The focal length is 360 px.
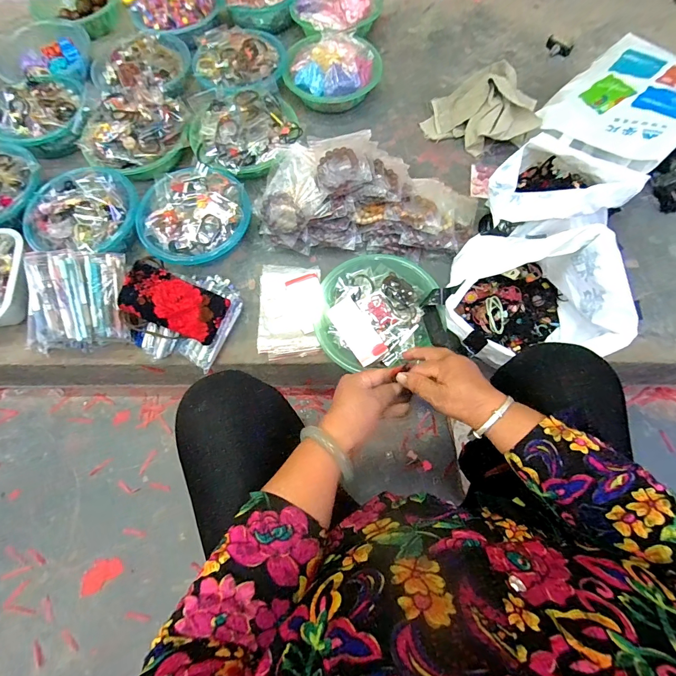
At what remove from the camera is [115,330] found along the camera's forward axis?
66.5 centimetres

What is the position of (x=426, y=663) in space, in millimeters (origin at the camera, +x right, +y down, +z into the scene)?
(47, 171, 189)

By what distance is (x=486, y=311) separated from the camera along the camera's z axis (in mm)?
680

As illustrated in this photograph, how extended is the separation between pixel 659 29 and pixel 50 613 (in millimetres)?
2255

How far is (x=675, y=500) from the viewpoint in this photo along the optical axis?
29.9 cm

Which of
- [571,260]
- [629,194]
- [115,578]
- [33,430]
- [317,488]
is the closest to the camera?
[317,488]

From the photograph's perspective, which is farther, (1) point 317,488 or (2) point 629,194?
(2) point 629,194

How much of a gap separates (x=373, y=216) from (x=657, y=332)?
1.931ft

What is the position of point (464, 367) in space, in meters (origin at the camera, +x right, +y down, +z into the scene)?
(0.141, 0.033, 0.401)

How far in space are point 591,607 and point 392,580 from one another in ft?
0.38

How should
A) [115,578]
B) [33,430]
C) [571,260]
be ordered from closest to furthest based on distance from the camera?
1. [571,260]
2. [115,578]
3. [33,430]

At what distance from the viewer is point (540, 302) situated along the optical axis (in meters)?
0.68

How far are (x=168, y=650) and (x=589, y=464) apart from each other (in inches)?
14.87

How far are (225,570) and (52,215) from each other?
29.64 inches

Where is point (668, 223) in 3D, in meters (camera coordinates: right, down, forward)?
(0.723, -0.250, 0.788)

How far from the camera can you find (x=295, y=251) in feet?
2.51

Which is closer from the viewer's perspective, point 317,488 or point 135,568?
point 317,488

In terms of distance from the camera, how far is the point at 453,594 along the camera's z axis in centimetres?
22.5

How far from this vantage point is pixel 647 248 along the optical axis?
78.3 centimetres

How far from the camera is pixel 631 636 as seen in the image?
0.19 metres

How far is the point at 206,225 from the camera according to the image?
0.71 meters

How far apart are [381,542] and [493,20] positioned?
139.4cm

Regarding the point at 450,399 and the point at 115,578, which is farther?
the point at 115,578
